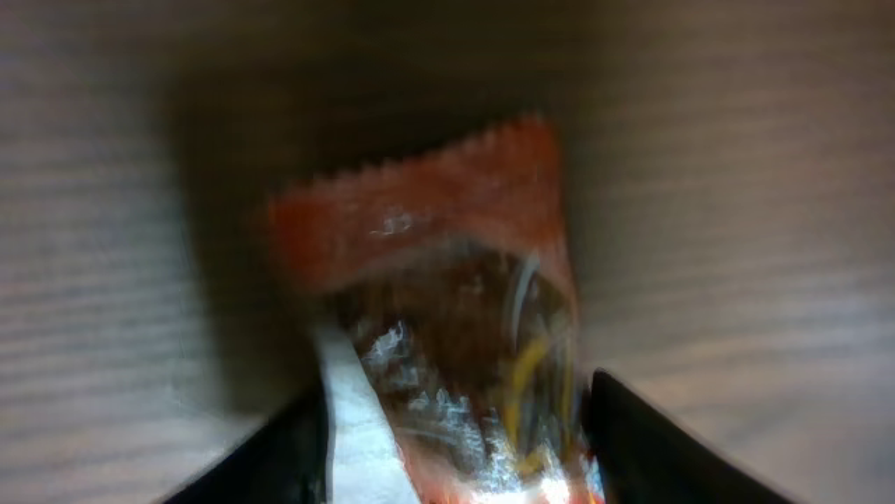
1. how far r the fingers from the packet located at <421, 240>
4.1cm
